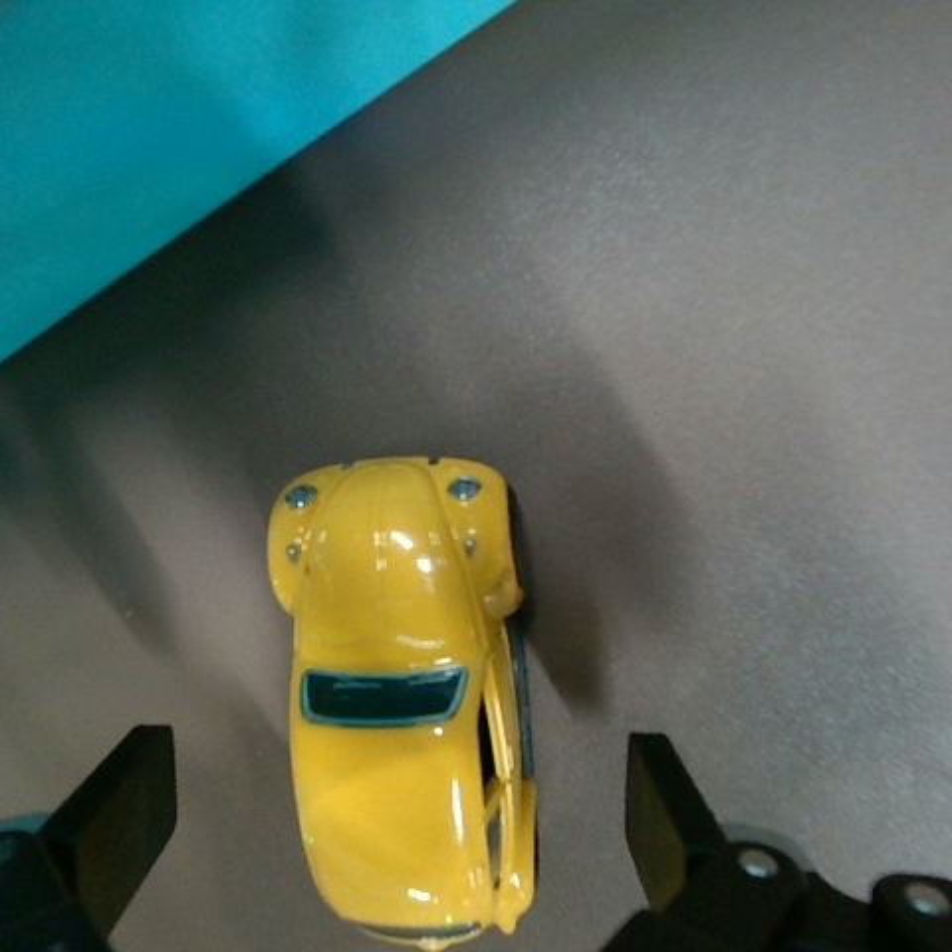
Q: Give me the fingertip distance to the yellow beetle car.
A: 5.7 cm.
